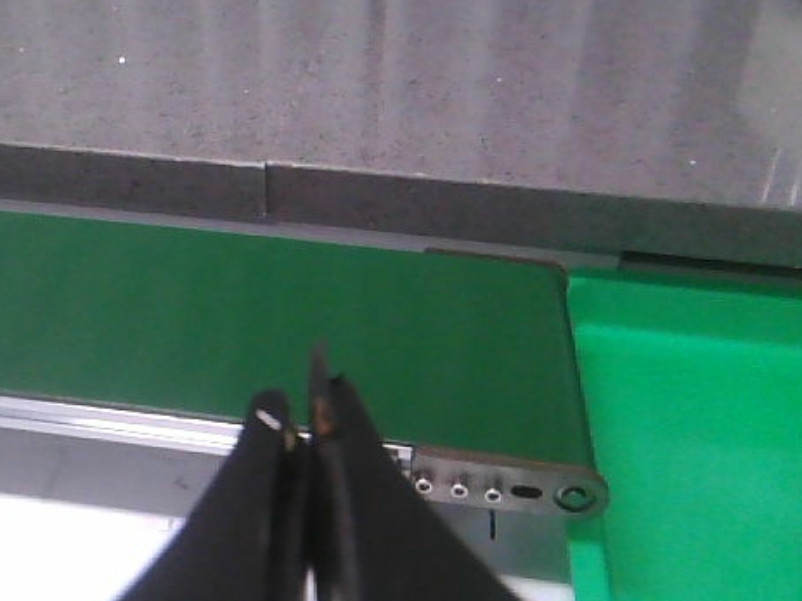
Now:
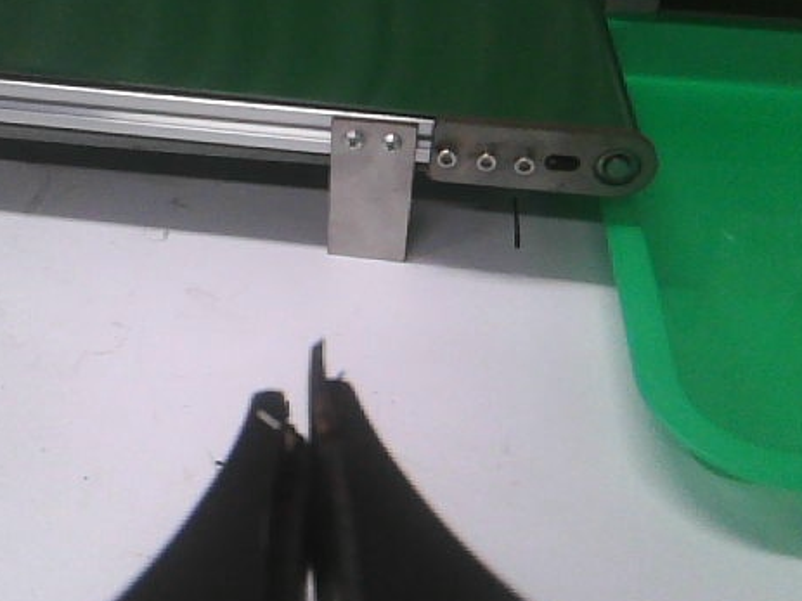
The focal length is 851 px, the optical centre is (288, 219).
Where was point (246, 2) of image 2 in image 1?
[246, 294]
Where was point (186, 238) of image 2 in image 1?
hidden
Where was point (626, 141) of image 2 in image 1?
[581, 477]
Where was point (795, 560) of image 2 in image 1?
out of view
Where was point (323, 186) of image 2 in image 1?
hidden
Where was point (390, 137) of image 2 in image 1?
hidden
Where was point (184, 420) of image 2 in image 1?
out of view
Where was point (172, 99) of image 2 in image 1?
[179, 422]
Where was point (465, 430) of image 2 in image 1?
out of view
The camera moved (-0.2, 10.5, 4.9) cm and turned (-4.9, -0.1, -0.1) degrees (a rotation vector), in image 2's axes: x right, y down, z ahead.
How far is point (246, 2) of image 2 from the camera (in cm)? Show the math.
Same point in image 1: (246, 294)
Lens distortion: small
Corrected for the turn = (246, 294) rotated by (4.9, 0.1, 0.1) degrees = (248, 221)
Disparity in y = 221 − 2 = 219 px
Pixels from centre = 221 − 219 = 2 px
Depth = (focal length × move down − pixels from centre × move ahead) ÷ disparity = (851 × 10.5 − 2 × 4.9) ÷ 219 = (8935.5 − 9.8) ÷ 219 = 8925.7 ÷ 219 = 40.8 cm
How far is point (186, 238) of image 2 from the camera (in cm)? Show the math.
Same point in image 1: hidden, so can't triangulate
Depth ≈ 37.8 cm
